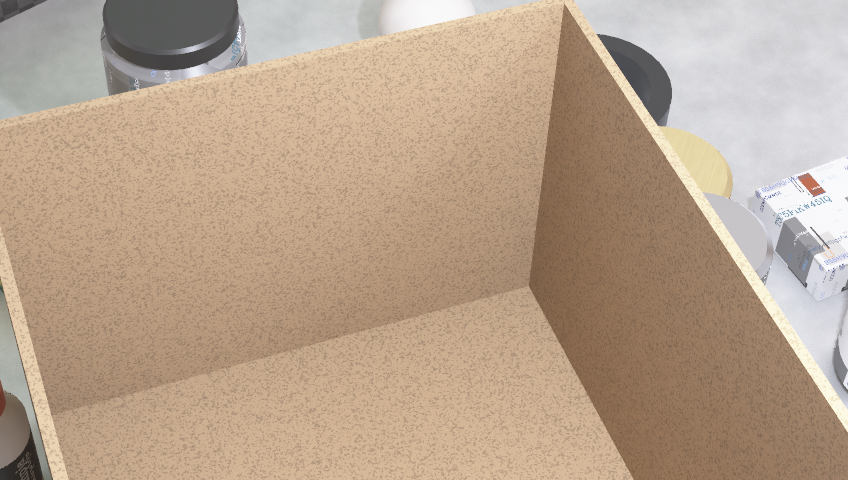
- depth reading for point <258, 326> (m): 0.888
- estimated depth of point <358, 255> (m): 0.875
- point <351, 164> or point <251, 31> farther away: point <251, 31>
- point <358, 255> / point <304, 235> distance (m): 0.041
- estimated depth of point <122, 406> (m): 0.884
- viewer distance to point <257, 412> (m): 0.884
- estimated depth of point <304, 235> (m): 0.847
